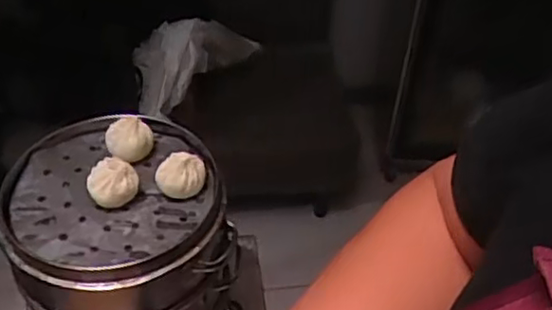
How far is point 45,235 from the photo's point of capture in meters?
0.544

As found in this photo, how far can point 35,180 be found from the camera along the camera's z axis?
0.588m

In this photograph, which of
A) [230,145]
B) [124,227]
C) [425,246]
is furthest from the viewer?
[230,145]

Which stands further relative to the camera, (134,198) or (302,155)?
(302,155)

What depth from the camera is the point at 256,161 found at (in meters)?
1.811

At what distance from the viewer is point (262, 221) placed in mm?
2048

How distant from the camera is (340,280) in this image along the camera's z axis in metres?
0.414

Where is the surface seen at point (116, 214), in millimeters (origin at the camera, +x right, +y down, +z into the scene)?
(-138, 52, 561)

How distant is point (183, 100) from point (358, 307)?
1.285 meters

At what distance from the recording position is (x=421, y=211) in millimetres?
434

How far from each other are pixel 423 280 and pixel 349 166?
5.093 feet

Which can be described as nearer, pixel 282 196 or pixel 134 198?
pixel 134 198

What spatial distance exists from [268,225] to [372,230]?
1.640m

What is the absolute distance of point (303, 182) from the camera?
195.1 cm

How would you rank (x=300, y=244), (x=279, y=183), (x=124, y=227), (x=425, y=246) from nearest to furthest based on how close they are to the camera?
1. (x=425, y=246)
2. (x=124, y=227)
3. (x=279, y=183)
4. (x=300, y=244)

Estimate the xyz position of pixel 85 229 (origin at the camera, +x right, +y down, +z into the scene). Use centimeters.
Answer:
(-16.0, 6.3, 54.7)

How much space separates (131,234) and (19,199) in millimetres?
115

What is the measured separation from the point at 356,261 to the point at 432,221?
0.057m

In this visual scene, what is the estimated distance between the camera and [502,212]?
0.305 meters

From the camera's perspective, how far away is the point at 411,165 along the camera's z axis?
81.74 inches

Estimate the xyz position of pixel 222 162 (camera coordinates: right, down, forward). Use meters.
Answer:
(-0.147, 0.021, 1.781)

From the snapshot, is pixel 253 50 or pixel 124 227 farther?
pixel 253 50

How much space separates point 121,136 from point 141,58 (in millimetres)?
1180
